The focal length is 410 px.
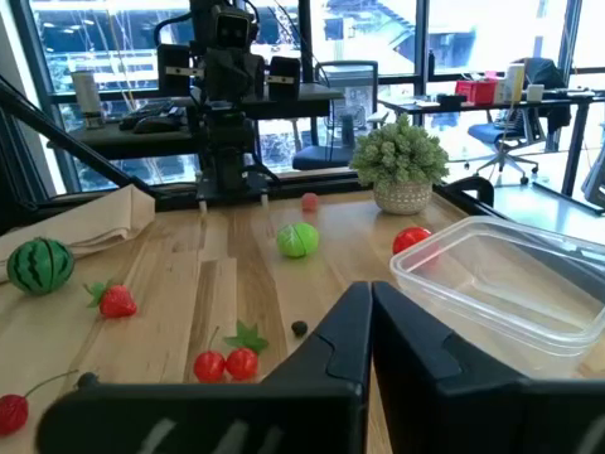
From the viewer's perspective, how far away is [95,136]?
1146 millimetres

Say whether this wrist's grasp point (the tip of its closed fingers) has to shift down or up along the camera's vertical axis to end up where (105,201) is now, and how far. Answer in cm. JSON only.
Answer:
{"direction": "up", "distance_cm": 5.6}

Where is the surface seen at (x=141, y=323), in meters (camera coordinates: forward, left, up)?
(0.417, 0.159, -0.096)

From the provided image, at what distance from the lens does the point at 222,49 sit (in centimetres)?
54.0

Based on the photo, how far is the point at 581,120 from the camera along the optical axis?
9.496 ft

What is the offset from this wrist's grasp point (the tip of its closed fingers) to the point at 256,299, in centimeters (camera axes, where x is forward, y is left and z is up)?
(33.6, 6.7, -5.9)

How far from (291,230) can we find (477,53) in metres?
3.913

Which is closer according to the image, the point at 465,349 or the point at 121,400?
the point at 121,400

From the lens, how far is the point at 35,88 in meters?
3.289

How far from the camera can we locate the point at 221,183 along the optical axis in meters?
0.736

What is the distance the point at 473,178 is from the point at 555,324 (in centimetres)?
37.4

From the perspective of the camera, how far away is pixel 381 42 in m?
3.510

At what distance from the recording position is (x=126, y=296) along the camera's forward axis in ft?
1.415

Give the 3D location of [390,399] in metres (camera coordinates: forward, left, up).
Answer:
(0.081, -0.018, -0.035)

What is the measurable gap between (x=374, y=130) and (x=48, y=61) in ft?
11.607

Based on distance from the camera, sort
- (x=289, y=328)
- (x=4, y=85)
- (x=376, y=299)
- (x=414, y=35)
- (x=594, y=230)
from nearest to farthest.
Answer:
1. (x=376, y=299)
2. (x=289, y=328)
3. (x=4, y=85)
4. (x=594, y=230)
5. (x=414, y=35)

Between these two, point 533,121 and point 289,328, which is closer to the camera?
point 289,328

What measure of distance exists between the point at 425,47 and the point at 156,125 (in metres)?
3.141

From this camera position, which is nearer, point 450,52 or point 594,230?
point 594,230

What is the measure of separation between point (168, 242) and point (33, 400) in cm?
29.1

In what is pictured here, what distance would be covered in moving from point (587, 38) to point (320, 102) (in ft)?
13.251

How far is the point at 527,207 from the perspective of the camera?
3.027 m

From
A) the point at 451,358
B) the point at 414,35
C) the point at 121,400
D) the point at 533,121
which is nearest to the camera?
the point at 121,400

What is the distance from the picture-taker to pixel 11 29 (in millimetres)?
3096

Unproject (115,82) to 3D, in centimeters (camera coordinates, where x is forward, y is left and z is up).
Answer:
(334.5, 147.4, 114.2)

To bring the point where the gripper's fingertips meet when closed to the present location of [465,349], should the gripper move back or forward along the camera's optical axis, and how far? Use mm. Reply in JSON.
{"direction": "back", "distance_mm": 42}

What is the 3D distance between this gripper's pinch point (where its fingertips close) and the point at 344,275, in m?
0.375
